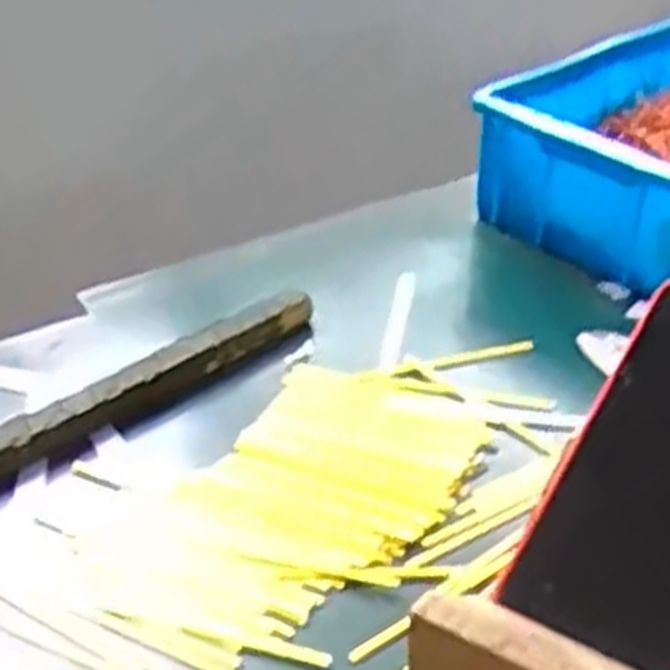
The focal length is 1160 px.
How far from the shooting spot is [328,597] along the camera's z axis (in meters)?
0.502

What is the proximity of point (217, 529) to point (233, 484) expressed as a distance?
0.028 metres

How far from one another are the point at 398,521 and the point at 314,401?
0.310 feet

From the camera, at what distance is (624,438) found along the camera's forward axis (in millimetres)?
484

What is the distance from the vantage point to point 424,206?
82.8cm

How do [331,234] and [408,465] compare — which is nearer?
[408,465]

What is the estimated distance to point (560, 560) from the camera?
46.8 cm

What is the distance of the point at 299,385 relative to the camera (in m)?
0.622

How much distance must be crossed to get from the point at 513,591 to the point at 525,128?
0.363 m

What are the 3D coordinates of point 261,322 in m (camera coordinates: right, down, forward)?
(-0.043, -0.007, 0.676)

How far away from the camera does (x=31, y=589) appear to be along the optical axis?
0.502m

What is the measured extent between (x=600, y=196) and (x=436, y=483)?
0.268 meters

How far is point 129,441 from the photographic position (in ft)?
1.992

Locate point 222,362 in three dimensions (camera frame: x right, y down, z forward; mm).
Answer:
(-64, 16, 654)

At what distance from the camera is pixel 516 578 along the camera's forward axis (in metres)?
0.460

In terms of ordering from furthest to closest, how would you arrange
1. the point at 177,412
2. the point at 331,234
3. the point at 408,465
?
the point at 331,234 > the point at 177,412 > the point at 408,465

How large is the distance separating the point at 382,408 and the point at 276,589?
0.139 m

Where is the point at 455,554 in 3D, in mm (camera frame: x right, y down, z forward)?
(55, 101, 525)

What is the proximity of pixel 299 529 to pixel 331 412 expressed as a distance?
8.7cm

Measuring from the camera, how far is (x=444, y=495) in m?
0.554

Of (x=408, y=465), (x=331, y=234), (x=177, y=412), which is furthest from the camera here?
(x=331, y=234)
